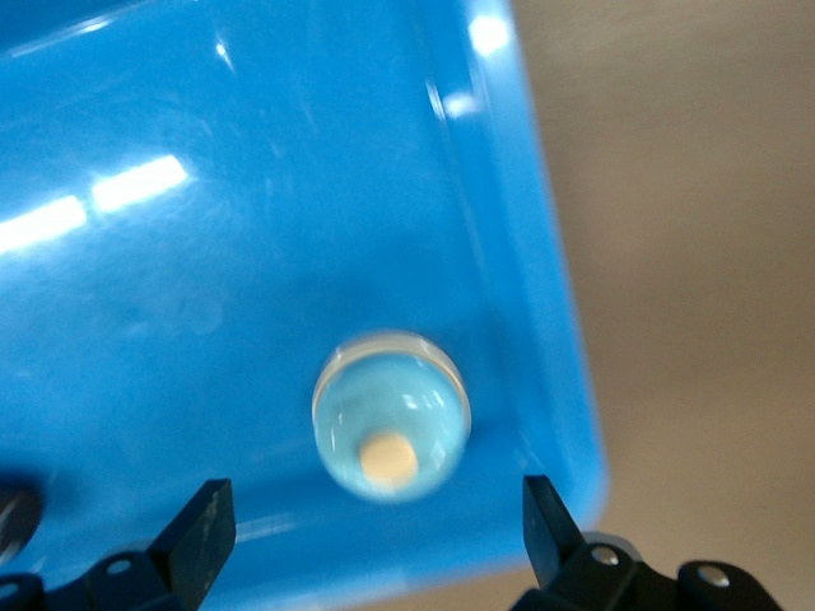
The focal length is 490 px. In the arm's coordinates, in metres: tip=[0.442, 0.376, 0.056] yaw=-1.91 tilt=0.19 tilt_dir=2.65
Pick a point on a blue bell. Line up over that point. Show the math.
Blue bell: at (391, 415)
Going straight down, the gripper lands at: (381, 458)
Error right in the picture: about 0.003 m
Error up in the picture: about 0.015 m
Picture right, in the arm's axes = (cos(yaw), sin(yaw)) = (cos(-1.91), sin(-1.91)) = (-0.333, -0.943)
Picture up, in the arm's axes = (-sin(yaw), cos(yaw)) = (0.943, -0.333)
Move = error right * picture right + error up * picture up = 0.003 * (-0.333, -0.943) + 0.015 * (0.943, -0.333) = (0.013, -0.008) m
Goal = tip + move = (0.442, 0.376) + (0.013, -0.008) = (0.455, 0.368) m
Distance to move = sqrt(0.013^2 + (-0.008)^2) = 0.015 m
Lined up before moving (within 0.02 m)? 0.015 < 0.02, so yes
